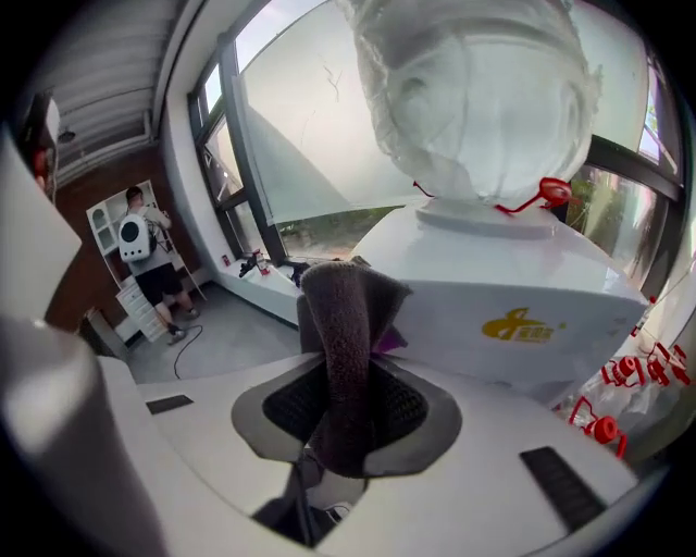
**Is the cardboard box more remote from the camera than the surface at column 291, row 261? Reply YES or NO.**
No cardboard box in this image

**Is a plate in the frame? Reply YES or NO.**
NO

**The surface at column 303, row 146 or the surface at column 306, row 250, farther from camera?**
surface at column 306, row 250

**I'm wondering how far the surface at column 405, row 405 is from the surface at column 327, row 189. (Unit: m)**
0.974

